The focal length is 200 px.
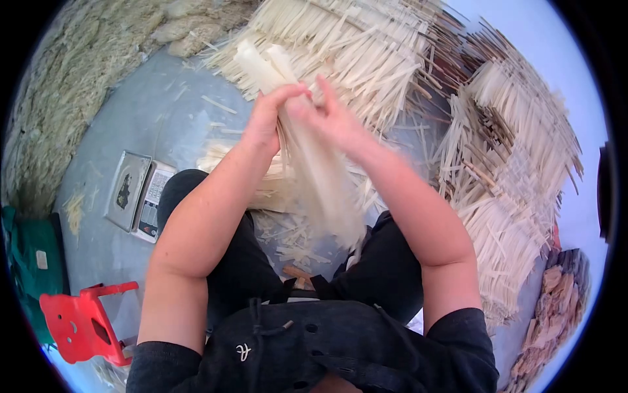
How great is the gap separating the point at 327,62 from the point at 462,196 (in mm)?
860

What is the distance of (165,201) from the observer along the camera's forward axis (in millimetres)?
261

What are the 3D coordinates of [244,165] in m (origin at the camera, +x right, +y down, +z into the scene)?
(-0.079, -0.035, 0.244)

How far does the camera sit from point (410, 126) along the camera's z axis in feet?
2.961

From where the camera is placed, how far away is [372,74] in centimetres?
73.9

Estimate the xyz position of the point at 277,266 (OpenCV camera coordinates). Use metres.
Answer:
(-0.107, 0.266, 0.692)

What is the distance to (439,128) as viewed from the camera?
94.4 cm

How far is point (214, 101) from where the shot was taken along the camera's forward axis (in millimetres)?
837

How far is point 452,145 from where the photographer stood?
0.738 meters

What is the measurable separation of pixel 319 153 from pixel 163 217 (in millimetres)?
260

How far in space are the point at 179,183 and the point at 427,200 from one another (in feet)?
1.201

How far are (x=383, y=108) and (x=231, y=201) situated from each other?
2.673 ft

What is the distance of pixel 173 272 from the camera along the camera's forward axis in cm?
18.2

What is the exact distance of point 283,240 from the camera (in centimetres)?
71.6

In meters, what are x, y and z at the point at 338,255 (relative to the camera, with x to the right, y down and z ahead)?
(0.117, 0.232, 0.720)

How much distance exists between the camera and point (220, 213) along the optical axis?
0.734ft
